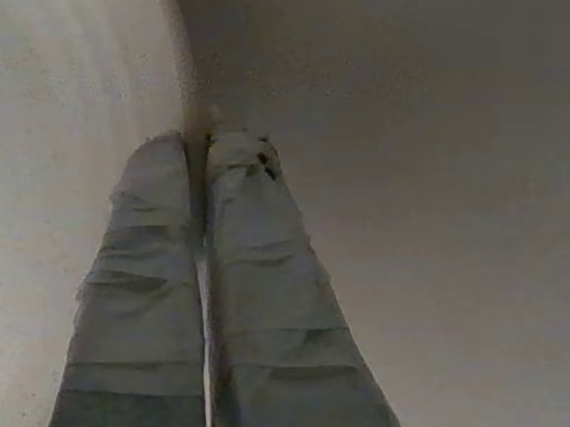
Q: From this vantage point, how far off is point column 460, row 183? Use millimeters.
A: 146
Q: Distance, point column 442, row 48 to point column 460, row 183? Use millimeters.
A: 26
Q: Point column 495, row 424 is how far from point column 20, row 22? Use millimeters.
A: 122
